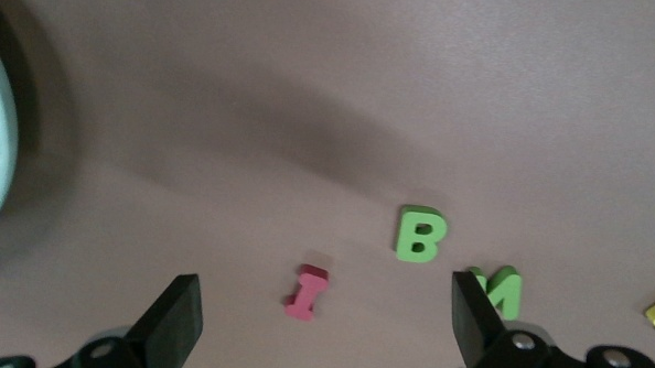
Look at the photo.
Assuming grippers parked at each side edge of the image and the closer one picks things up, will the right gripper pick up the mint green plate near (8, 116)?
no
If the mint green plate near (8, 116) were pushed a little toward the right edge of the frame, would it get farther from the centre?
no
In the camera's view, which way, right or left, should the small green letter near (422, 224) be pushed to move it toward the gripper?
left
